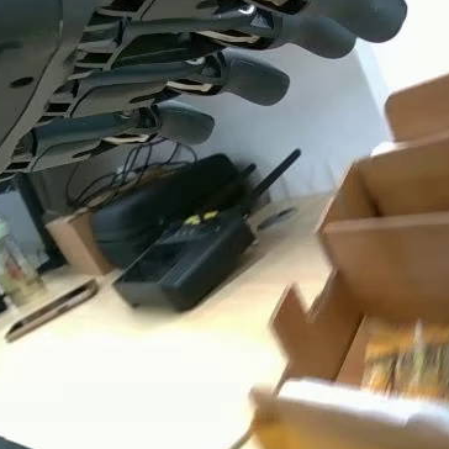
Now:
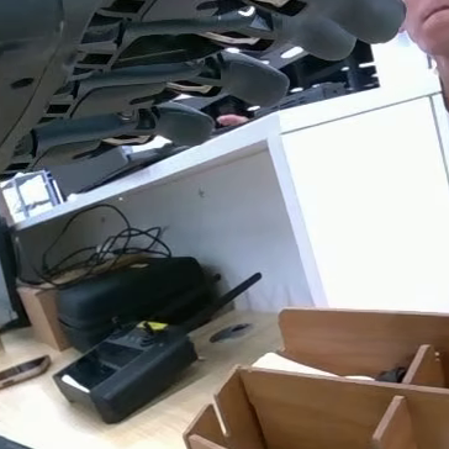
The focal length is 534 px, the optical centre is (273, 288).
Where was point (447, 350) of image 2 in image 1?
out of view
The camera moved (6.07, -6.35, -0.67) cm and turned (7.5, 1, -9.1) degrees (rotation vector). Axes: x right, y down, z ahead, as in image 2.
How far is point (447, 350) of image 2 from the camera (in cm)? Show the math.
Same point in image 1: out of view, so can't triangulate
Estimated depth ≈ 21.7 cm
